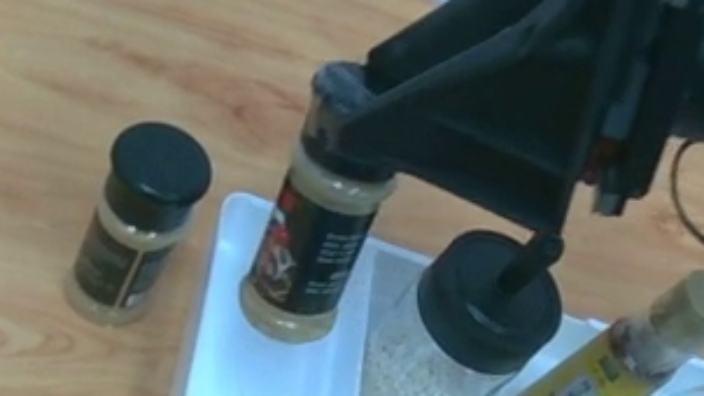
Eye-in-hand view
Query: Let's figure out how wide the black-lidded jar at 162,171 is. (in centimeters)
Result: Something like 3.5 cm.
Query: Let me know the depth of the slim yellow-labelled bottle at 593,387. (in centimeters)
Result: About 48.0 cm.
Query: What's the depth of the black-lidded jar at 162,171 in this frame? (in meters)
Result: Approximately 0.400 m.
